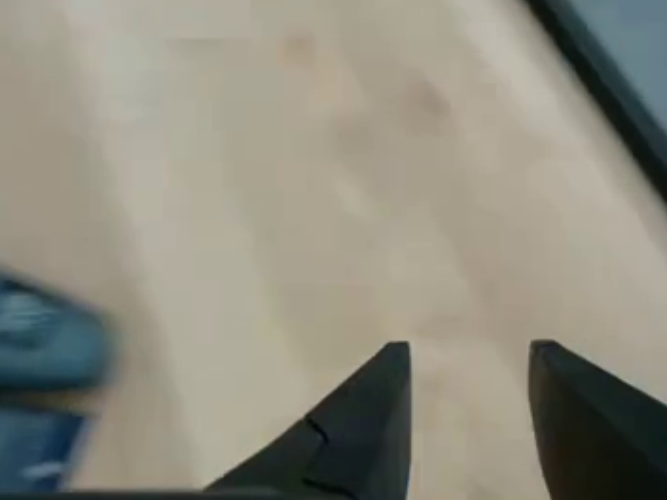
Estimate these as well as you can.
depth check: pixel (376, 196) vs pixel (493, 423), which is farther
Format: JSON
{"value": "pixel (376, 196)"}
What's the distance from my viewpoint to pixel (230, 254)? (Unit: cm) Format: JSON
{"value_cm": 27.6}
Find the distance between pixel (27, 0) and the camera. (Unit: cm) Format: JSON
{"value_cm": 32.7}
